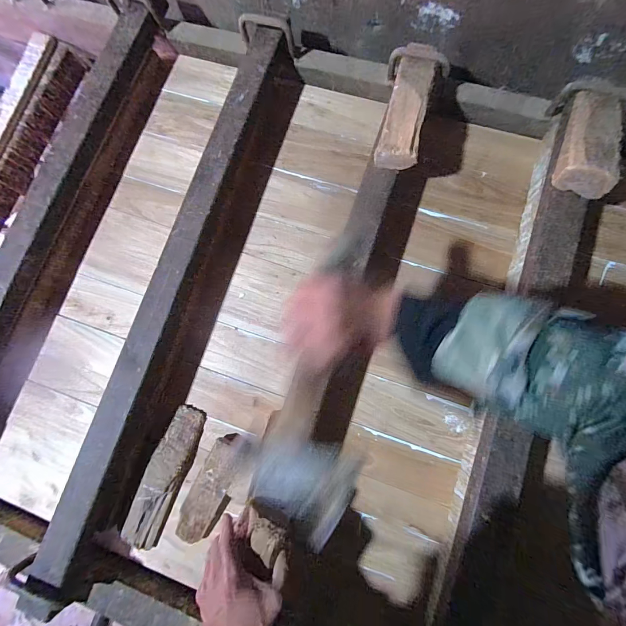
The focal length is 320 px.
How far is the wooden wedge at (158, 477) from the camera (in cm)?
57.8
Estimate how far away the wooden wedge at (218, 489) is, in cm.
57.6
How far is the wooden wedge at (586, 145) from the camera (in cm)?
50.9
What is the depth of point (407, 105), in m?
0.537
